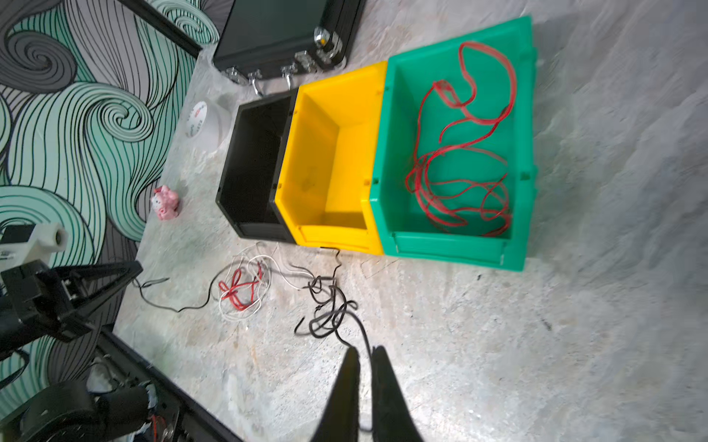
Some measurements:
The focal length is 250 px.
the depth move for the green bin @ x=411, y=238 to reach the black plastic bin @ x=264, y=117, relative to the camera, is farther
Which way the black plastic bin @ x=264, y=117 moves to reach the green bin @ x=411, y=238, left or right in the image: right.
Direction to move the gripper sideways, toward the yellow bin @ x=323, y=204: left.
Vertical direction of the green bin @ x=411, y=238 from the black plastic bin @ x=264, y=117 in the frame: down
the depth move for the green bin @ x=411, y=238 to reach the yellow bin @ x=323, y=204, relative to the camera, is farther
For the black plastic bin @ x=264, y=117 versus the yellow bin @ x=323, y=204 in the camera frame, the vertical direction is up.
